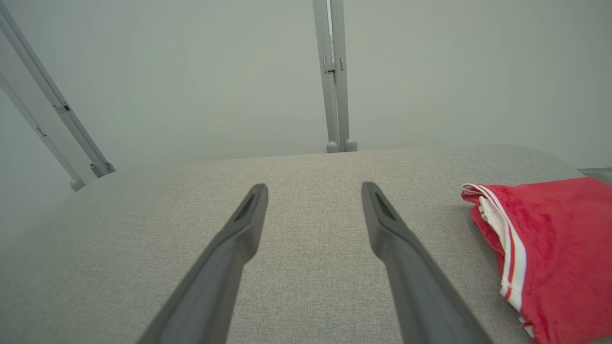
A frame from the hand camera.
1. Compare the surface at [417, 111] with the surface at [555, 194]: which one is closer to the camera? Use a full sentence.
Weighing the surface at [417, 111] against the surface at [555, 194] for camera distance, the nearer is the surface at [555, 194].
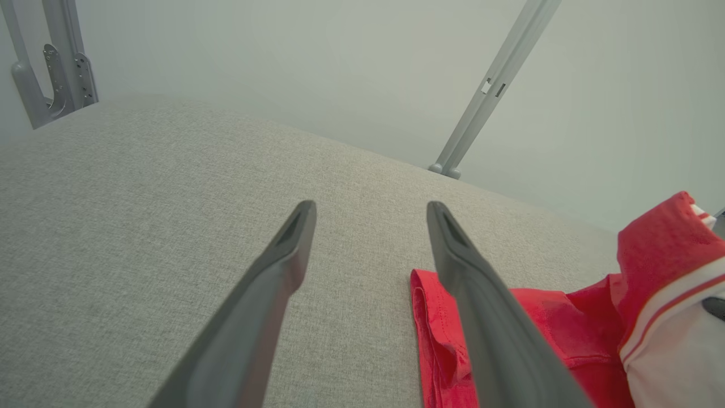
2. Compare the surface at [59, 315] with the surface at [374, 195]: which one is closer to the camera? Use a full sentence.
Weighing the surface at [59, 315] against the surface at [374, 195] for camera distance, the nearer is the surface at [59, 315].
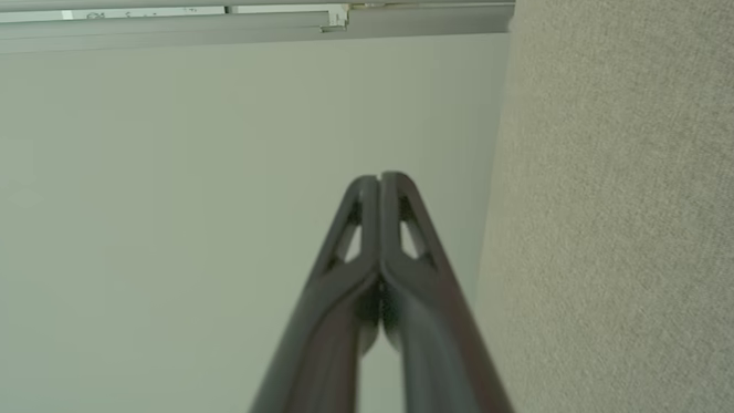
3. Compare the surface at [125, 206] with the surface at [608, 320]: which one is closer to the camera? Use a full sentence.
Weighing the surface at [125, 206] against the surface at [608, 320] for camera distance, the nearer is the surface at [608, 320].
